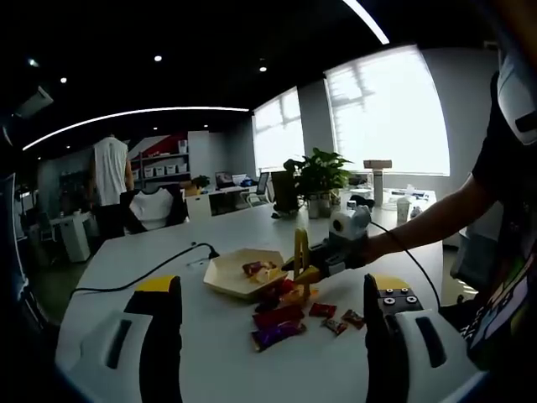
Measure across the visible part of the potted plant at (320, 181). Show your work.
Physical size ~ 28.5 cm
Edges: (297, 193), (344, 169)
Size in pixels = sqrt((344 - 297)**2 + (193 - 169)**2) = 53 px
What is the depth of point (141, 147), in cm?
379.0
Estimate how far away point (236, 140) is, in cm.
484.5
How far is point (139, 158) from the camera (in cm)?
357.5
